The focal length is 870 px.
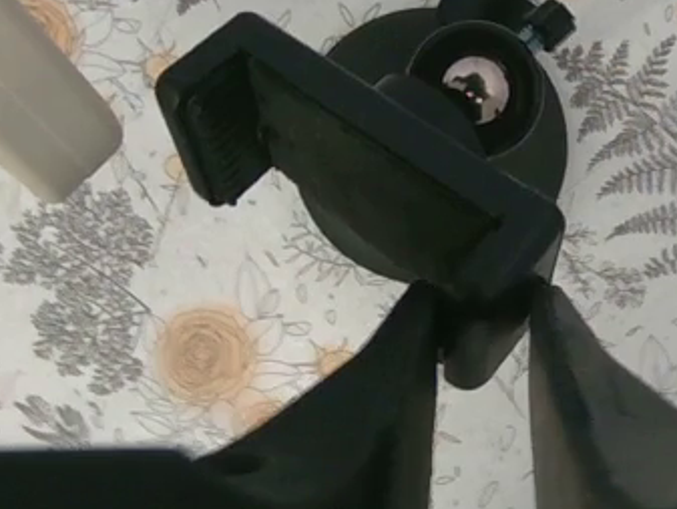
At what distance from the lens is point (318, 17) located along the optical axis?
1.190ft

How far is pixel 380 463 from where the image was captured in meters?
0.076

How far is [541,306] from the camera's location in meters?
0.125

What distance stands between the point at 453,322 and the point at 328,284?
9.11 inches

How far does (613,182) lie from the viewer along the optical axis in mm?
356

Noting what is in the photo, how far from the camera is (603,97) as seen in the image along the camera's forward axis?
35.4cm

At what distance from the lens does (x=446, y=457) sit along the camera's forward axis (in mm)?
370

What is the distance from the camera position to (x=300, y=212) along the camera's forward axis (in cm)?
36.8

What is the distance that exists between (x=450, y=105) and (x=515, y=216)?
35 millimetres

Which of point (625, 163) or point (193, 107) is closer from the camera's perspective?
point (193, 107)

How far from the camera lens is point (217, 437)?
377 millimetres

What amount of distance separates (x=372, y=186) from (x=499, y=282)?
31 millimetres

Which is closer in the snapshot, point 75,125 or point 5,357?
point 75,125

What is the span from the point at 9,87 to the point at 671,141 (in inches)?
12.48

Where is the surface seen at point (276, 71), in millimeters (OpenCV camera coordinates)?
(-10, -31, 151)

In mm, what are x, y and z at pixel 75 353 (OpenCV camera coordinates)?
(-104, 39, 380)

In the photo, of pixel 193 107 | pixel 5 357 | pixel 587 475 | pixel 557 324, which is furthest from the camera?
pixel 5 357

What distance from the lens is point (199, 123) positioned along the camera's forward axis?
161 mm

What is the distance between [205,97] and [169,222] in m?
0.220

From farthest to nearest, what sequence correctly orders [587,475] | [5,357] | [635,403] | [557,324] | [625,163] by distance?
[5,357] > [625,163] > [557,324] > [635,403] > [587,475]

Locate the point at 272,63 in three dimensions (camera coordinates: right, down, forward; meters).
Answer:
(-0.011, -0.033, 0.152)

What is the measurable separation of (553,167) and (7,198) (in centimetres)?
22.3
